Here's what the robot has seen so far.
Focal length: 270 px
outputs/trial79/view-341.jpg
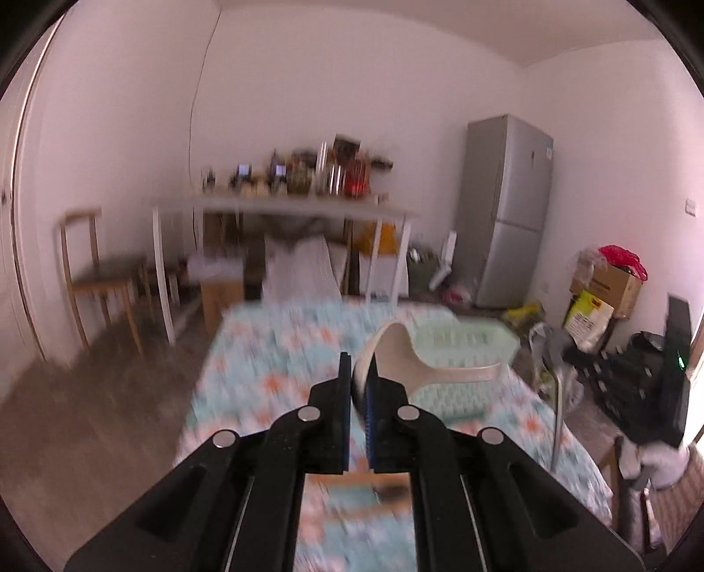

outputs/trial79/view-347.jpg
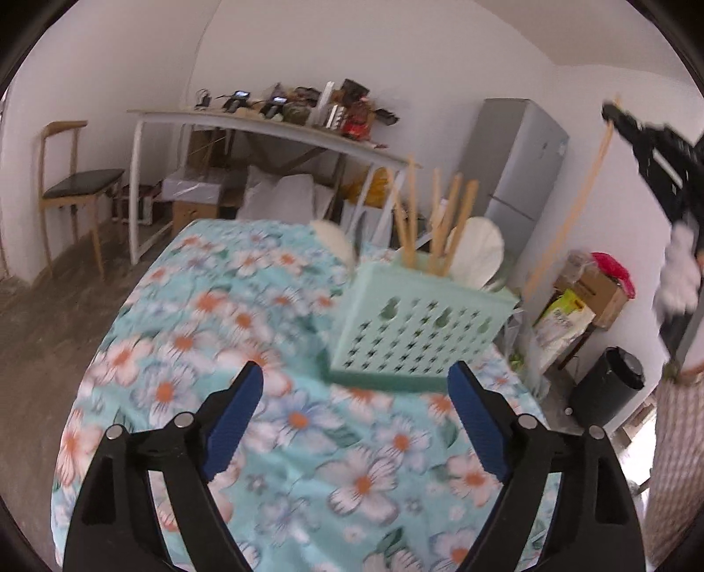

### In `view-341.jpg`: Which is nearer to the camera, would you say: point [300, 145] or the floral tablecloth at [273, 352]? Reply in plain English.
Should be the floral tablecloth at [273, 352].

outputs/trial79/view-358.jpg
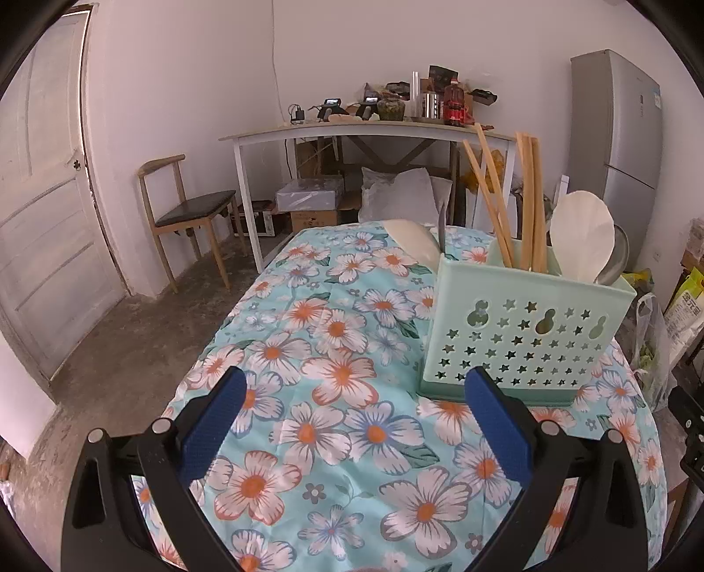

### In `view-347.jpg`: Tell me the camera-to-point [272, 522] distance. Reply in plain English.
Roughly 13.1 centimetres.

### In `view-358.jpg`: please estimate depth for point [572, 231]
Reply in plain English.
Roughly 16.9 centimetres.

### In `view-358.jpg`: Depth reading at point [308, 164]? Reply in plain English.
Depth: 157.9 centimetres.

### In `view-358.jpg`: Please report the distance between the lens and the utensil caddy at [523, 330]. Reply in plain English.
Depth: 17.3 centimetres.

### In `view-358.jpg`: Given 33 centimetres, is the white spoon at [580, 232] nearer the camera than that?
yes

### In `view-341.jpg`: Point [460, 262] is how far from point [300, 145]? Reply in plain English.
It comes to 165.6 centimetres.

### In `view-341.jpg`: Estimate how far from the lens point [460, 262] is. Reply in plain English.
About 219.5 centimetres from the camera.

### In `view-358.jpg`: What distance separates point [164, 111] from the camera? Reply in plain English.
93.7 centimetres from the camera.

